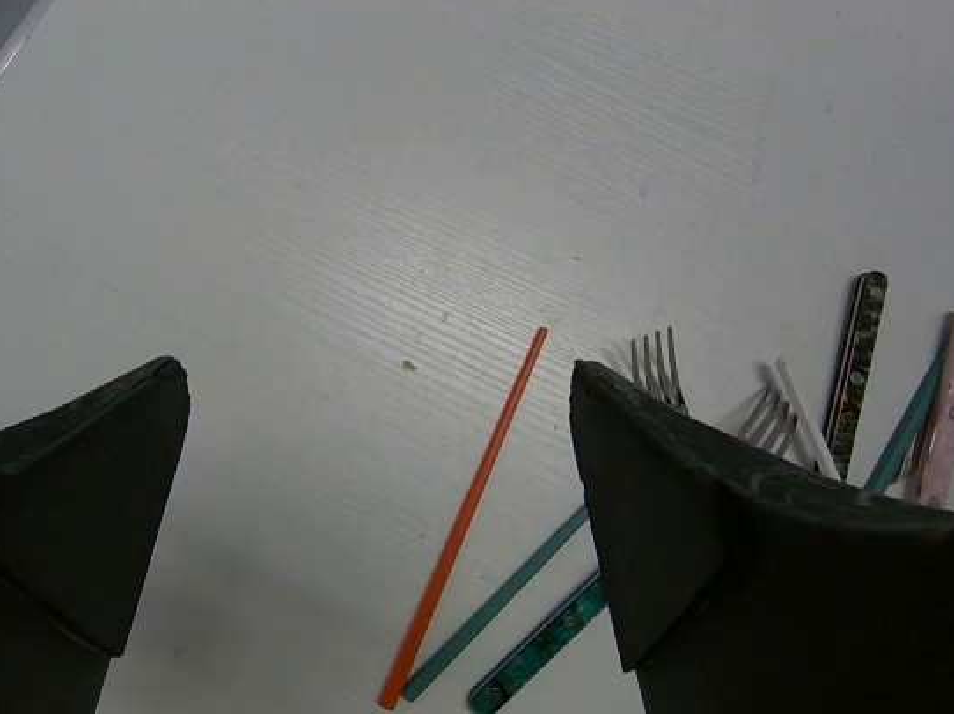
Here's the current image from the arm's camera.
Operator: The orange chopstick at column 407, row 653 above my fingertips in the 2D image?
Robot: No.
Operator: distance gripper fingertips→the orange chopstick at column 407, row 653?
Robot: I estimate 21.4 cm.
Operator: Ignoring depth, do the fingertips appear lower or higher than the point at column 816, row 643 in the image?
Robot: In the image, the fingertips appear higher than the point at column 816, row 643.
